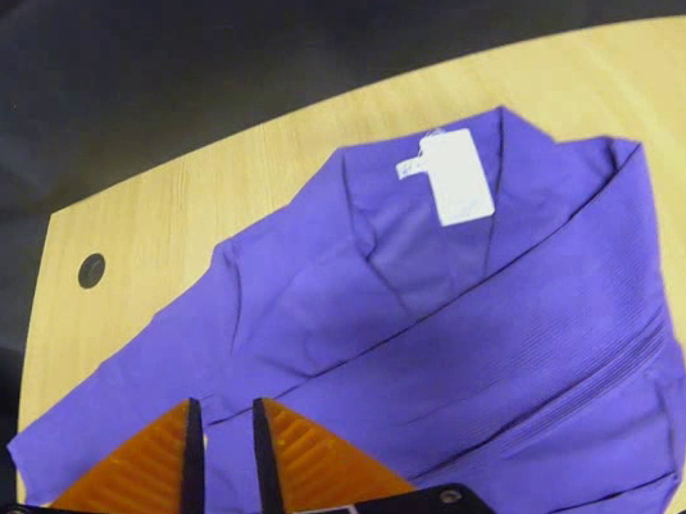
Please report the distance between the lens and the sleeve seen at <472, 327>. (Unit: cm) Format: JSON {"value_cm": 29.5}
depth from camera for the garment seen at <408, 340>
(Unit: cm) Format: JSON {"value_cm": 30.1}
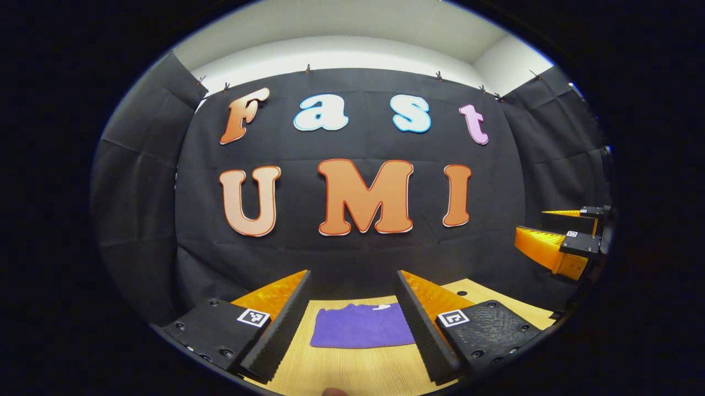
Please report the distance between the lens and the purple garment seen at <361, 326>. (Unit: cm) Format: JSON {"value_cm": 53.2}
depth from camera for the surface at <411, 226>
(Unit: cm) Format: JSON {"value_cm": 71.0}
